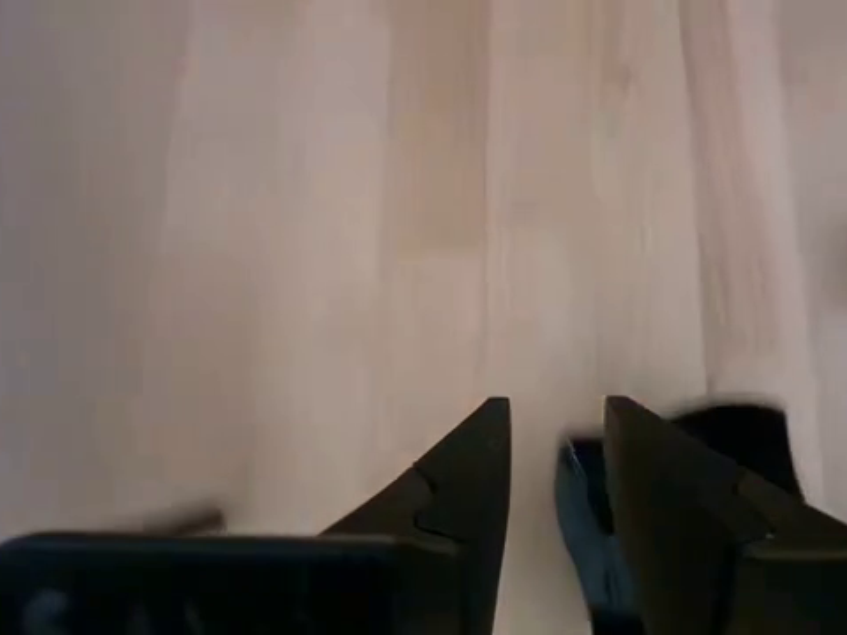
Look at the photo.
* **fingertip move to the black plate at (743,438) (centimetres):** right by 9.5, then down by 7.0, then forward by 10.8
